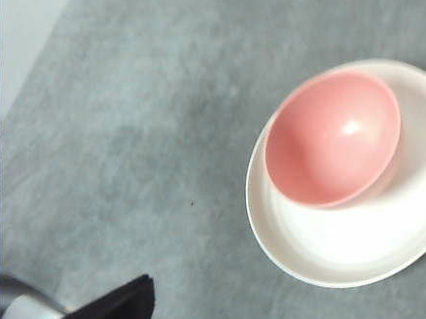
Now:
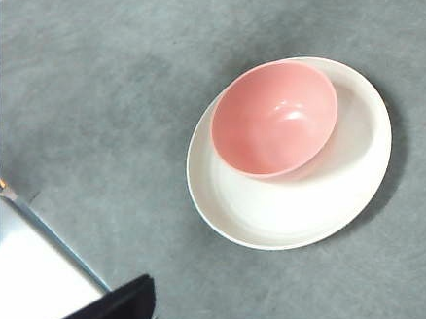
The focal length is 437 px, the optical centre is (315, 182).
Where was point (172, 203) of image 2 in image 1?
[170, 250]
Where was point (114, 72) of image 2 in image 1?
[98, 154]
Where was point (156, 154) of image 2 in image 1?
[147, 211]
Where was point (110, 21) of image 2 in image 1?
[85, 113]
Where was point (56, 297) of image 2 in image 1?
out of view
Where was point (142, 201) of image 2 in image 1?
[145, 258]
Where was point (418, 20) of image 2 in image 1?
[340, 6]
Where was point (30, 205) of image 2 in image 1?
[55, 296]
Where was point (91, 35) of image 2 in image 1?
[73, 130]
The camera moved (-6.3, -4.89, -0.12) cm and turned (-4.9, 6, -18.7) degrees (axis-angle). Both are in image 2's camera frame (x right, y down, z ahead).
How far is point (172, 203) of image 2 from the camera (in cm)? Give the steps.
Match in image 1: (170, 250)
Lens distortion: small
Without the rotation = (170, 250) rotated by (4.9, -6, 18.7) degrees = (110, 155)
Parallax in x = 110 - 172 = -62 px
Pixels from centre = 110 - 315 = -205 px
Depth = (focal length · move right - pixels from centre · move ahead) / parallax = (437 · (-6.3) - (-205) · (-0.12)) / (-62) = (-2753.1 - 24.6) / (-62) = -2777.7 / (-62) = 44.8 cm
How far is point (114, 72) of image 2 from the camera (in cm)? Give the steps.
Match in image 1: (98, 154)
Lens distortion: small
Without the rotation = (98, 154) rotated by (4.9, -6, 18.7) degrees = (63, 33)
Parallax in x = 63 - 114 = -51 px
Pixels from centre = 63 - 315 = -252 px
Depth = (focal length · move right - pixels from centre · move ahead) / parallax = (437 · (-6.3) - (-252) · (-0.12)) / (-51) = (-2753.1 - 30.24) / (-51) = -2783.34 / (-51) = 54.6 cm
